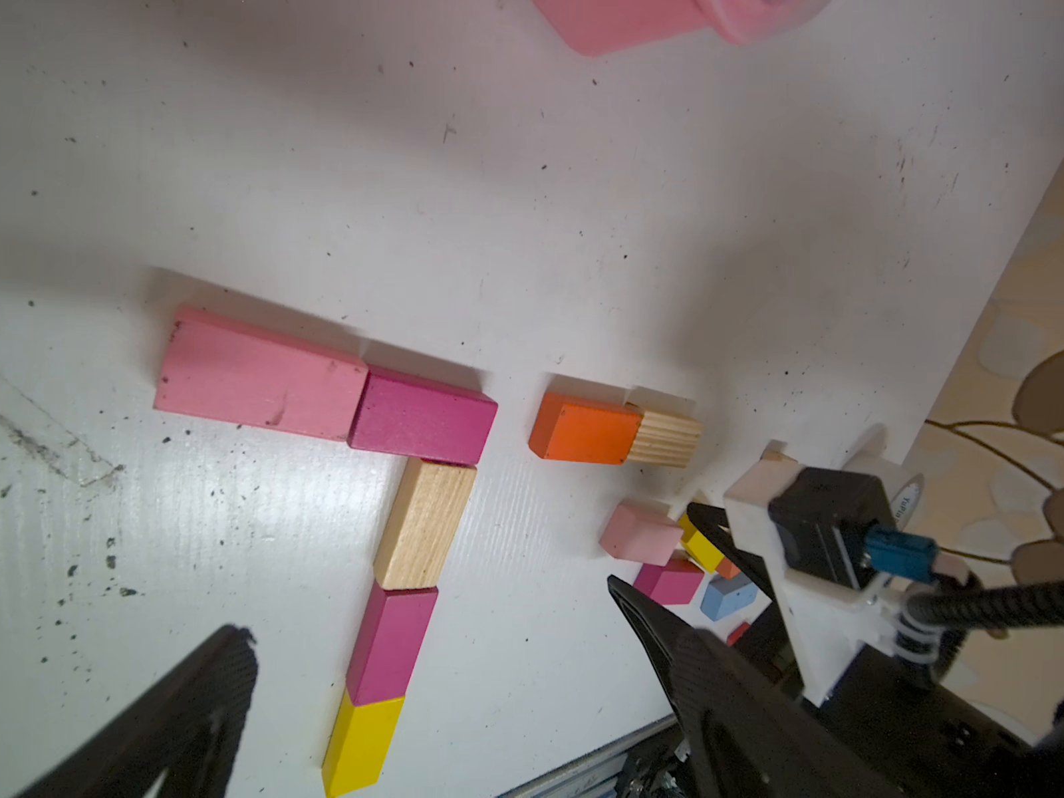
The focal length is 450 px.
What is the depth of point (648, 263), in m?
0.23
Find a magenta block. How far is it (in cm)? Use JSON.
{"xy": [427, 419], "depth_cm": 17.9}
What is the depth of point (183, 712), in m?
0.07
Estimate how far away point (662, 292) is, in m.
0.24
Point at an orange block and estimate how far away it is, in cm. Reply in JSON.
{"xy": [582, 430], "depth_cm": 22.7}
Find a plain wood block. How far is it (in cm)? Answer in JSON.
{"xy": [436, 486], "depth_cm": 19.5}
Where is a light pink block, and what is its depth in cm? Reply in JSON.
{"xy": [640, 536], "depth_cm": 28.5}
